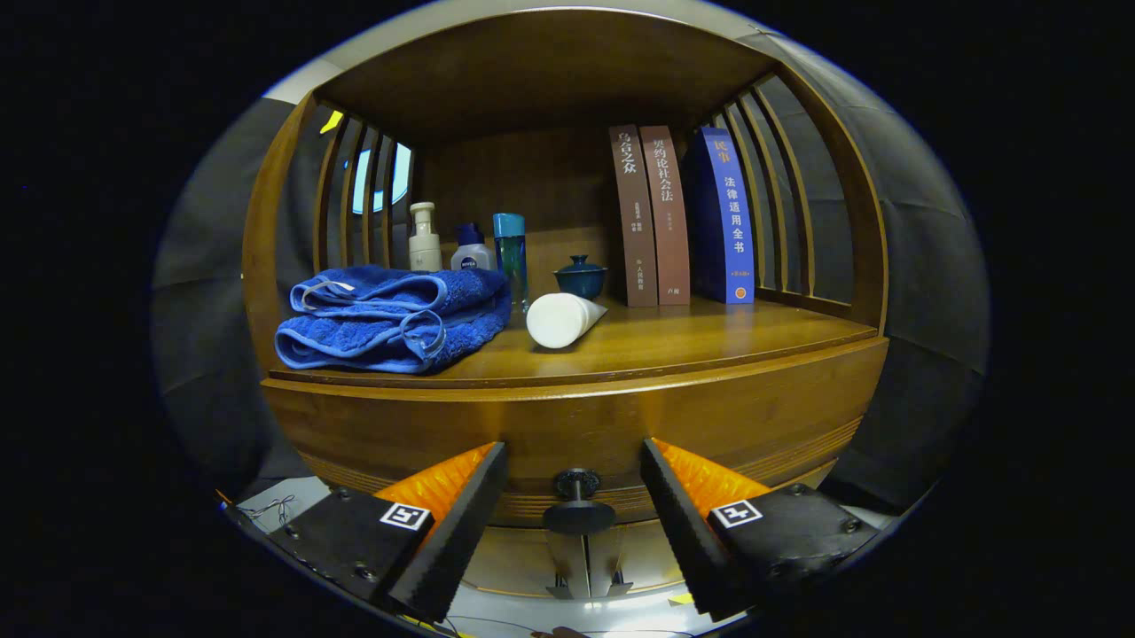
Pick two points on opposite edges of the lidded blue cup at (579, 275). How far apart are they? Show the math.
True size ≈ 6.2 cm
Opposite edges: (560, 269), (605, 283)
Size in pixels = sqrt((605 - 560)^2 + (283 - 269)^2) = 47 px
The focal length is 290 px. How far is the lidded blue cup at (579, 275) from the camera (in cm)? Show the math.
Distance from the camera = focal length * true size / size in pixels = 290 * 6.2 / 47 = 38.3 cm
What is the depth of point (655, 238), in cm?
31.2
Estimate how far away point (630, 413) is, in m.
0.131
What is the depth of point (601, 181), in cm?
43.2
